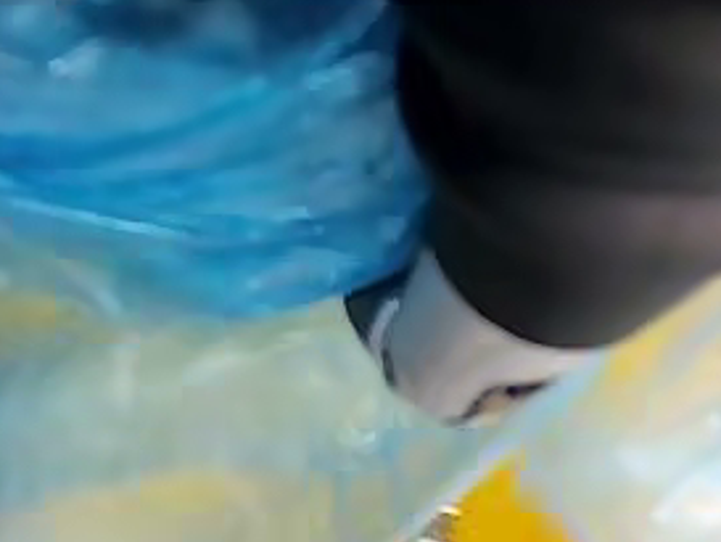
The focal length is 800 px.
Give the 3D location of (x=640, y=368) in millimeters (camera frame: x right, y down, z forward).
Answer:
(55, 20, 159)

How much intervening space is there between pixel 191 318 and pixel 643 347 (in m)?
0.088

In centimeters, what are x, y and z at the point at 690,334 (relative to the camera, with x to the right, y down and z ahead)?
(6.3, 1.2, 15.5)

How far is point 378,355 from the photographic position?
106 mm

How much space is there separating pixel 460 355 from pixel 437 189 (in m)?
0.023

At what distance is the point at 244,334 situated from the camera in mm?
123

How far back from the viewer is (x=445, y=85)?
68mm

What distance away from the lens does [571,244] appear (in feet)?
0.237

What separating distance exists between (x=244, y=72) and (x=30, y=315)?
58 mm

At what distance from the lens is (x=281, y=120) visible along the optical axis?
0.323 ft

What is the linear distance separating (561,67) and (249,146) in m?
0.050

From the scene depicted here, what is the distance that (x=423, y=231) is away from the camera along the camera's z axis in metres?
0.090

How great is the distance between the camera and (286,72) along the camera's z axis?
9.5 centimetres

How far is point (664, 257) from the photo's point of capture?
73 millimetres

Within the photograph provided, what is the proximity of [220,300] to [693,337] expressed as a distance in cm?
9.3

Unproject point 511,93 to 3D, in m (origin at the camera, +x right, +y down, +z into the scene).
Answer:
(0.012, -0.014, 0.063)

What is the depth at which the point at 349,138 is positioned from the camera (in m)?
0.098
